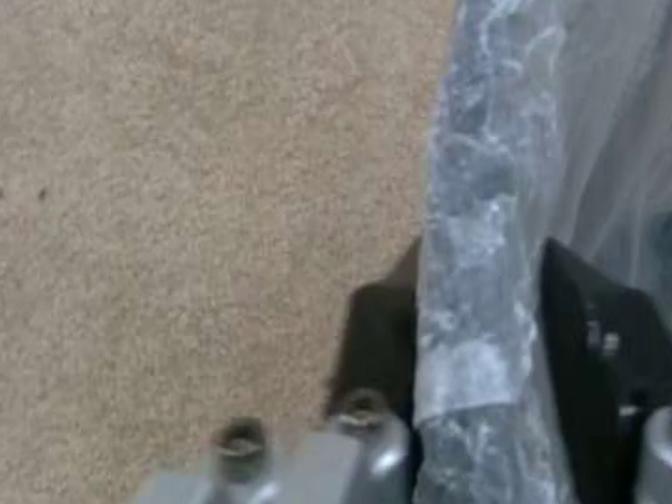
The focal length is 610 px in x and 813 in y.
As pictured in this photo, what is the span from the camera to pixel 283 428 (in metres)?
0.330

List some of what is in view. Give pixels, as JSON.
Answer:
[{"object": "trash bin", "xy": [489, 250]}]

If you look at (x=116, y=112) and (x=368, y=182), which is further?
(x=116, y=112)

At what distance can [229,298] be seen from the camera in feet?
1.169

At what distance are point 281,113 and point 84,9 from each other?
0.478 feet

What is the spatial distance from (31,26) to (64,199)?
0.098 metres

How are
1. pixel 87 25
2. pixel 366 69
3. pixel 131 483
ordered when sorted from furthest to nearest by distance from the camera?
1. pixel 87 25
2. pixel 366 69
3. pixel 131 483

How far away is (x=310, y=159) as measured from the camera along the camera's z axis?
1.212 ft

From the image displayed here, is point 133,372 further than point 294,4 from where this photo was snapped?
No

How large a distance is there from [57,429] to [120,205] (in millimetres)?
100

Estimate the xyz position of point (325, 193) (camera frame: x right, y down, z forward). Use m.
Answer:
(-0.004, -0.025, 0.362)

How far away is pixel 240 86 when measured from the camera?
39.1 centimetres

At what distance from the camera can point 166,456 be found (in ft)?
1.110

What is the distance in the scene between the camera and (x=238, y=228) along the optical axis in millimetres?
366

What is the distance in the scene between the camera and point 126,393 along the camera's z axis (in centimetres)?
35.2

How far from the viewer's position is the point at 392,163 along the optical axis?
0.360 meters

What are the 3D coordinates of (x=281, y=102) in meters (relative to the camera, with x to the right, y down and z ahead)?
(-0.031, -0.067, 0.383)
